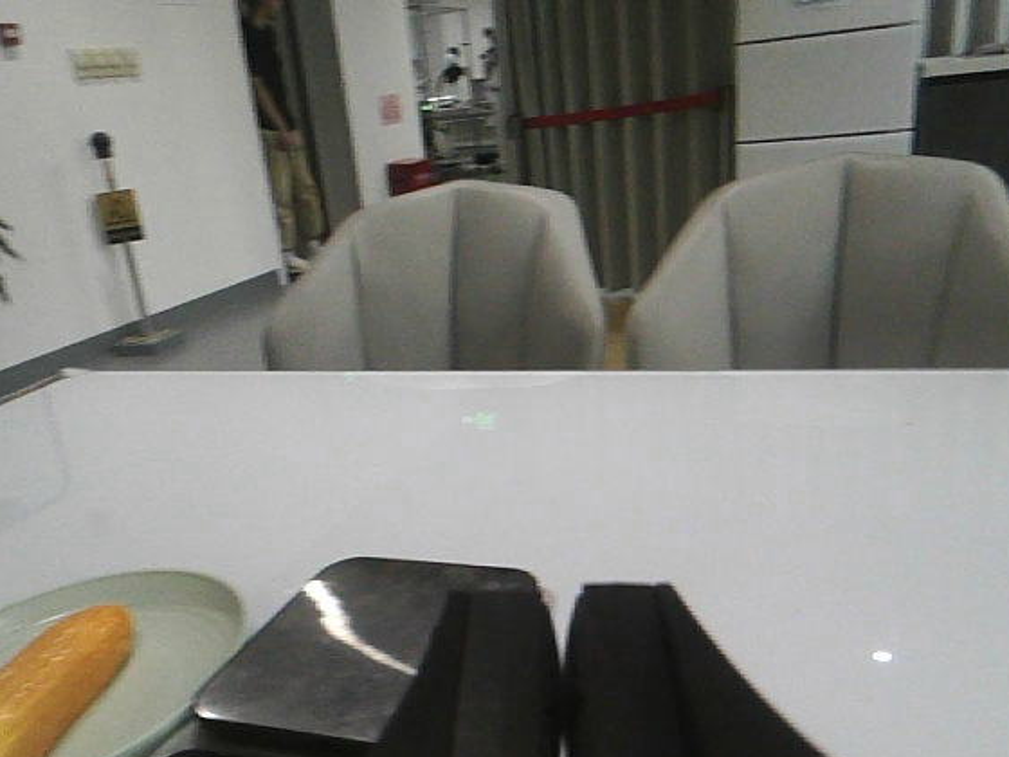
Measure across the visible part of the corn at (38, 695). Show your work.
Physical size ≈ 4.3 cm
Edges: (5, 666), (70, 723)
Apparent size = √((70 − 5)² + (723 − 666)²) = 86 px
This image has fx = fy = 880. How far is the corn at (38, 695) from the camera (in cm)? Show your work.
Depth = focal length × physical size ÷ apparent size = 880 × 4.3 ÷ 86 = 44.0 cm
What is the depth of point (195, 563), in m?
0.63
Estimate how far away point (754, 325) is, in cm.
112.6
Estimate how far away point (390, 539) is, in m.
0.63
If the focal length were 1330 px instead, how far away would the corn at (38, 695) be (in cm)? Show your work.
Depth = focal length × physical size ÷ apparent size = 1330 × 4.3 ÷ 86 = 66.5 cm
